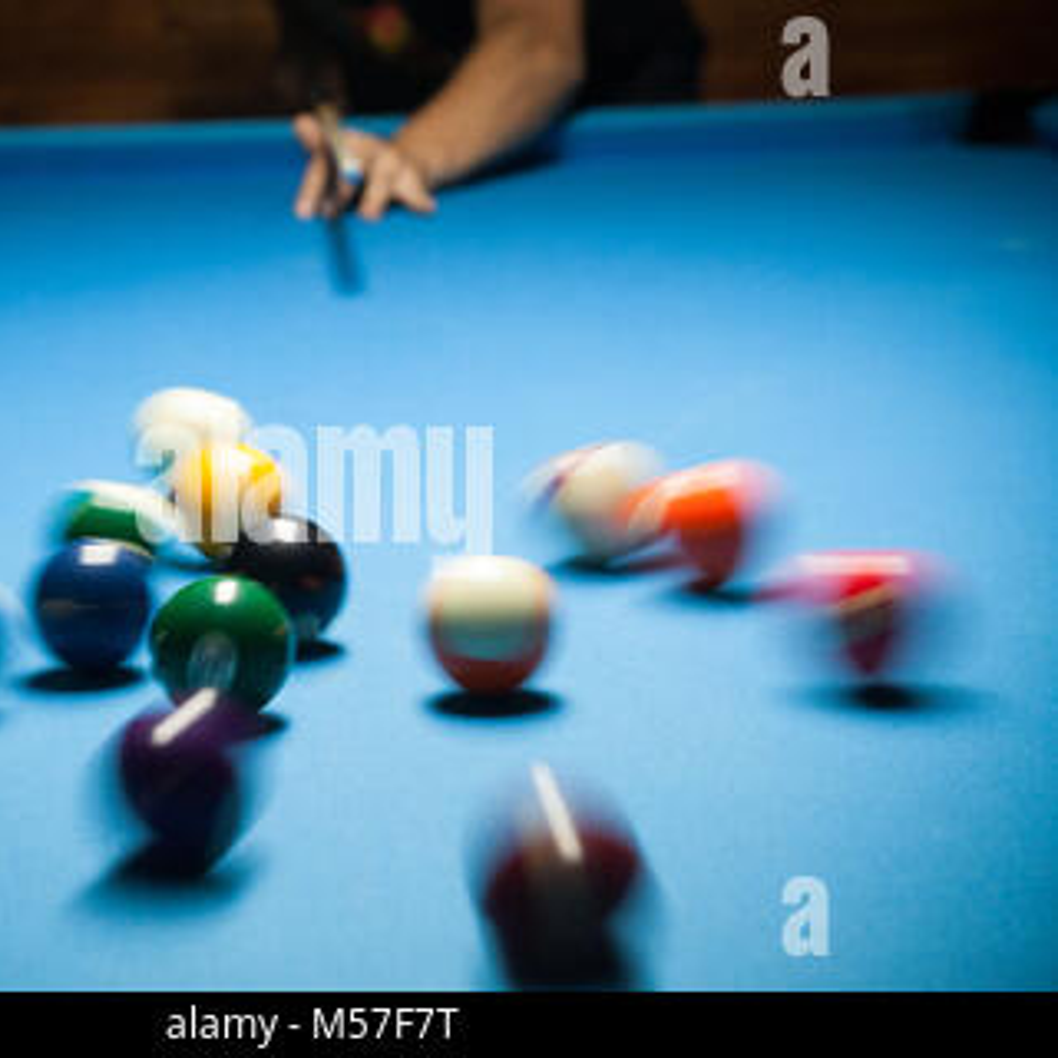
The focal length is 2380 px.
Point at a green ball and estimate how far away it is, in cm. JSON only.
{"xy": [223, 639], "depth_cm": 94.3}
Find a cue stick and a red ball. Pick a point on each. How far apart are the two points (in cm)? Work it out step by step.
Cue stick: at (335, 200), depth ≈ 183.3 cm
Red ball: at (867, 606), depth ≈ 97.4 cm
Difference across the image ≈ 35.4 cm
Depth difference = 183.3 − 97.4 = 85.9 cm
Distance = √(difference across the image² + depth difference²) = √(35.4² + 85.9²) = 92.9 cm
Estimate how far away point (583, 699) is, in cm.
95.4
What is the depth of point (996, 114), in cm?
197.9
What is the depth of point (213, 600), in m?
0.960
